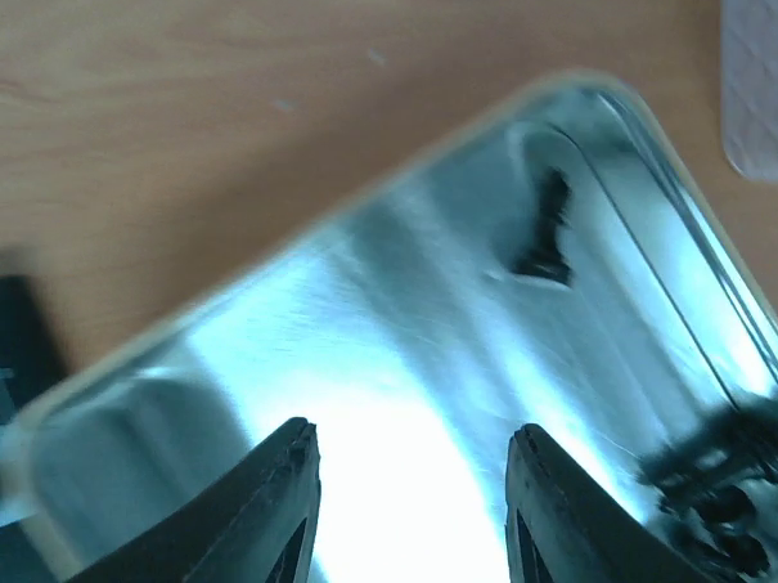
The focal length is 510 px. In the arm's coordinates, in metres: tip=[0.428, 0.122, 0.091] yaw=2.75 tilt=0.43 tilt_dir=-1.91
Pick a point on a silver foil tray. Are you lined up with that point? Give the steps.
Silver foil tray: pixel (392, 331)
Where the gripper would land: (425, 352)
Offset right in the picture ≈ -0.011 m
Offset up in the picture ≈ 0.007 m
Picture right, in the arm's axes = (cos(yaw), sin(yaw)) = (cos(2.75), sin(2.75)) = (-0.924, 0.382)
Picture up, in the arm's axes = (-sin(yaw), cos(yaw)) = (-0.382, -0.924)
Move = offset right × picture right + offset up × picture up = -0.011 × (-0.924, 0.382) + 0.007 × (-0.382, -0.924) = (0.007, -0.011) m
Goal = tip + move = (0.428, 0.122) + (0.007, -0.011) = (0.435, 0.111) m
Distance to move = √(0.007² + (-0.011)²) = 0.013 m
Lined up (within 0.02 m)? 0.013 < 0.02, so yes
